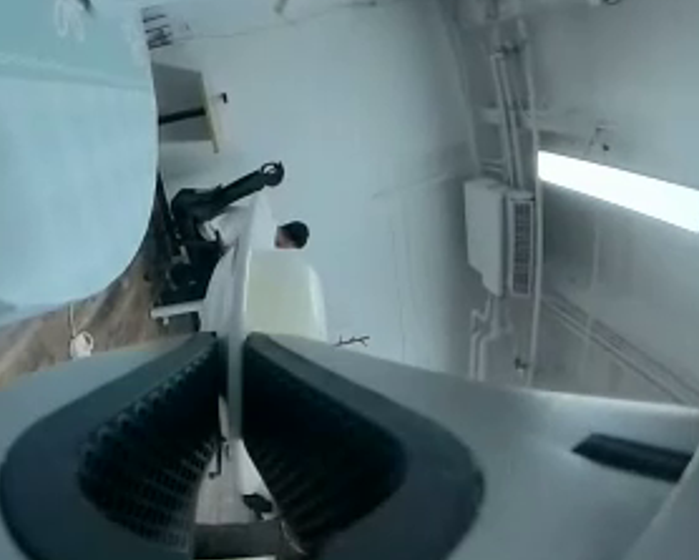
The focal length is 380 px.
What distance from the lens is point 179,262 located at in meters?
2.97

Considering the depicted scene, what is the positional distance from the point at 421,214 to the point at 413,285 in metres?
0.71

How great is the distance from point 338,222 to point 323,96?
1.16m

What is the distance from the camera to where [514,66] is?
284.9 cm

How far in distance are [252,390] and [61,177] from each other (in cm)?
39.2

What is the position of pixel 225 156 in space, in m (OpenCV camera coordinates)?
(-1.042, -1.029, 3.010)

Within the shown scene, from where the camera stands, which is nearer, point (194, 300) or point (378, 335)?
point (194, 300)

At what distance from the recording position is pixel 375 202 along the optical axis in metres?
3.61

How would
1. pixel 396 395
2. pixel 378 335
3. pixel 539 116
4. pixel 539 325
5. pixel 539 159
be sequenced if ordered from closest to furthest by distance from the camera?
pixel 396 395 → pixel 539 159 → pixel 539 116 → pixel 539 325 → pixel 378 335

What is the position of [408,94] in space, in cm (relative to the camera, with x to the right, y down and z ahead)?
(62.6, -166.8, 332.9)

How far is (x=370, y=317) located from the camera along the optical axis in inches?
158.80

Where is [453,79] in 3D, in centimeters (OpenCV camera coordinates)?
(110.8, -184.5, 341.7)

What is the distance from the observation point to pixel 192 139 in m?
2.85

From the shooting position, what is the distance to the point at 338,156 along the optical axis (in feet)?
10.94

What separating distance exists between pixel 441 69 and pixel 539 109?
1.02 m

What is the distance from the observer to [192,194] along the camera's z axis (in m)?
2.53

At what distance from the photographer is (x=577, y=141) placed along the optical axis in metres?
2.67

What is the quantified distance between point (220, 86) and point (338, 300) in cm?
230.5

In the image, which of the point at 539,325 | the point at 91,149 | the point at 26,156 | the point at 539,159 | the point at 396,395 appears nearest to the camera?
the point at 396,395

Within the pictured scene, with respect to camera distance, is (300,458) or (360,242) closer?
(300,458)

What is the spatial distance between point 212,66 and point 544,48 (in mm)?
2674

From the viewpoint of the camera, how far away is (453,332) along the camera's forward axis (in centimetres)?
441.9

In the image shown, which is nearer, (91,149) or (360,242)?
(91,149)
